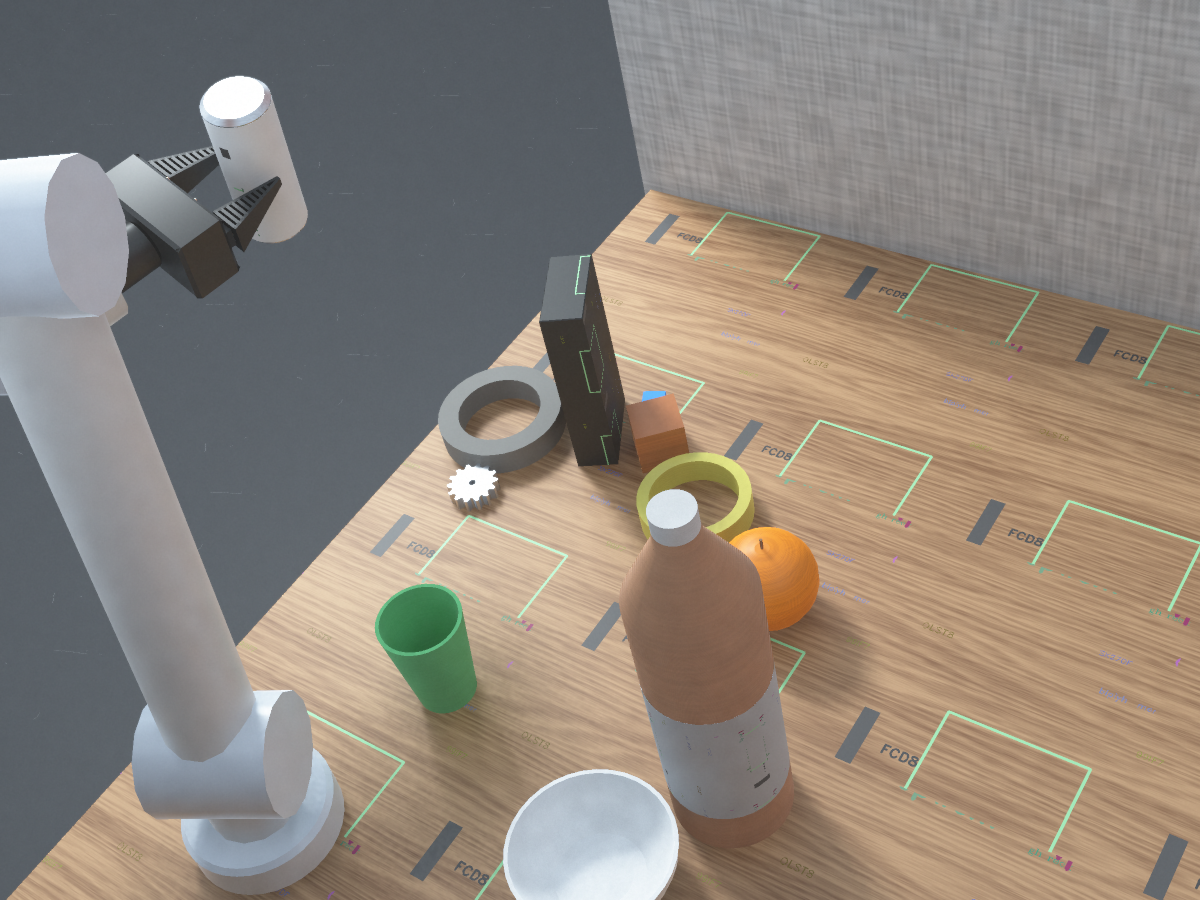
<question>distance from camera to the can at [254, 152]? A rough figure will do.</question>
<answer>1.1 m</answer>
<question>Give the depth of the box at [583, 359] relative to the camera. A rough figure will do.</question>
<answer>1.3 m</answer>
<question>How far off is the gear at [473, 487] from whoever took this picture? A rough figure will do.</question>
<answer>1.3 m</answer>
